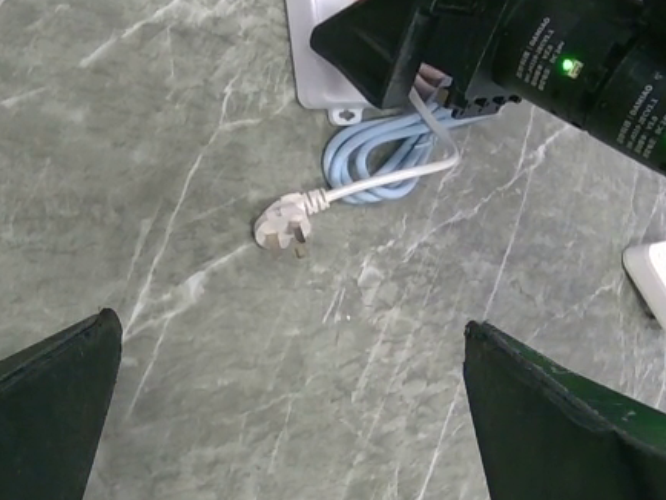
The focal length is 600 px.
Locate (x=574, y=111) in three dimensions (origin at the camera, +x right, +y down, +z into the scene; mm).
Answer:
(112, -65, 283)

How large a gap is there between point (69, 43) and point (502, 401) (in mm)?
277

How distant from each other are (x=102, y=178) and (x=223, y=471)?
18.4 centimetres

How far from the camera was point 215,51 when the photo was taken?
351mm

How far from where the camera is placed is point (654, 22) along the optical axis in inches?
10.21

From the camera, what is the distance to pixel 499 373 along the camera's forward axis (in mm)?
122

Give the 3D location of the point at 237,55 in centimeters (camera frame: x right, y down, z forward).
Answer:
(-5.8, -11.6, 36.0)

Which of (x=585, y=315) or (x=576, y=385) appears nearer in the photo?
(x=576, y=385)

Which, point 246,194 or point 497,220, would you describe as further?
point 497,220

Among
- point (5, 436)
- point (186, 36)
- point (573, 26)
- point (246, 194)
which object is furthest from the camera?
point (246, 194)

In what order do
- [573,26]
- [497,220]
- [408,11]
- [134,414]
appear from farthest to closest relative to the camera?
[497,220], [134,414], [408,11], [573,26]

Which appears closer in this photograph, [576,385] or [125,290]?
[576,385]

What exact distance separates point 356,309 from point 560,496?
1.090ft

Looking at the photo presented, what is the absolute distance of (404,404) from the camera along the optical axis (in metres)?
0.456

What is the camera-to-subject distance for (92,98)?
0.304 meters

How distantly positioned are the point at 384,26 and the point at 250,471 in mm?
268

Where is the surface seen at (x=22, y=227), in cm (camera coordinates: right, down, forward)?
(-14.9, -1.1, 28.2)

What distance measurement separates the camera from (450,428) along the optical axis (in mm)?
491

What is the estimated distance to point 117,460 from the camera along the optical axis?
1.025 ft

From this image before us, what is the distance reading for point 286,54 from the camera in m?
0.385

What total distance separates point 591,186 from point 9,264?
1.860 ft

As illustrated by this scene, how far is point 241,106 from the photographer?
36.3 cm

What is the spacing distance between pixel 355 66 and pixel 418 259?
7.26 inches
